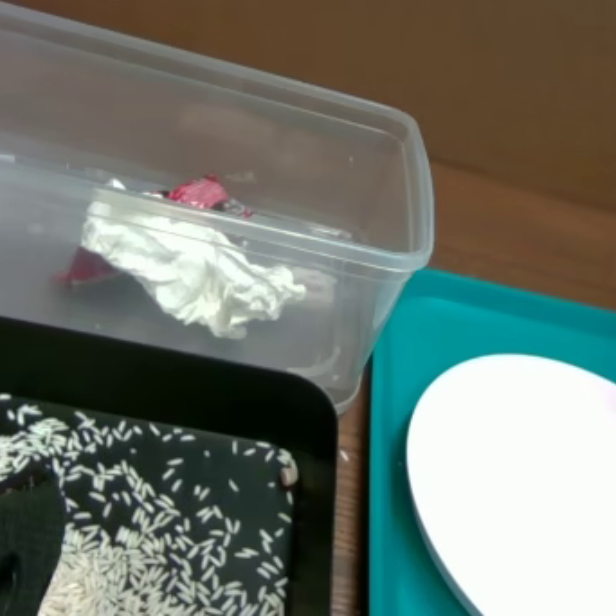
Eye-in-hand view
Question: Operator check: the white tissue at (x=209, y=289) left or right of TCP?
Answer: It's left for the white tissue at (x=209, y=289).

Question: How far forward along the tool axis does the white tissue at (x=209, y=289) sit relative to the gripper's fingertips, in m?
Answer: About 0.175 metres along the axis.

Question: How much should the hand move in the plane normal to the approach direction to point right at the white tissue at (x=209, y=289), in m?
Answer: Move 0.063 metres to the left and 0.046 metres down.

